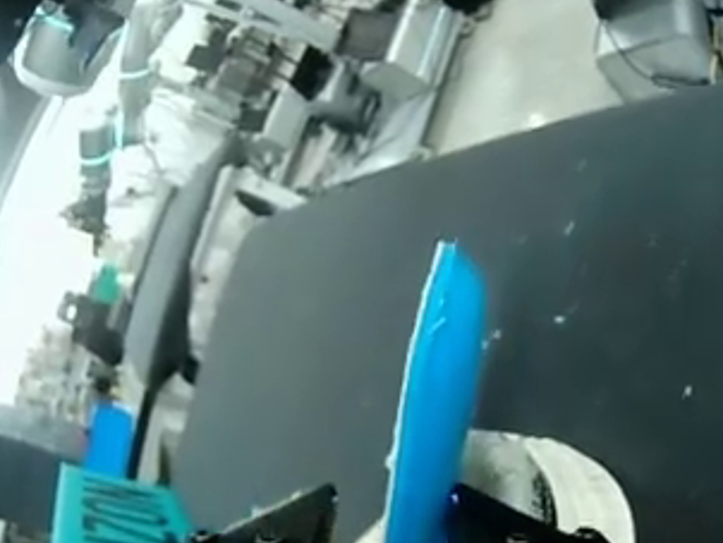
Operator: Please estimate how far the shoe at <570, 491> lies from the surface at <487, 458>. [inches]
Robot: About 1.1 inches.
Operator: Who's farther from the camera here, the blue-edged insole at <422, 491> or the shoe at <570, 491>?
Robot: The shoe.
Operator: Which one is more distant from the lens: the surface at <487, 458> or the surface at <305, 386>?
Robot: The surface at <305, 386>.
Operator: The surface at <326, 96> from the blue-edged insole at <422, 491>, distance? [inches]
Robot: About 90.6 inches.
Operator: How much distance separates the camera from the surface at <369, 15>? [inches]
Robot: About 72.9 inches.
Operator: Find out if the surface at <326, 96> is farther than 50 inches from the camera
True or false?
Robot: True.
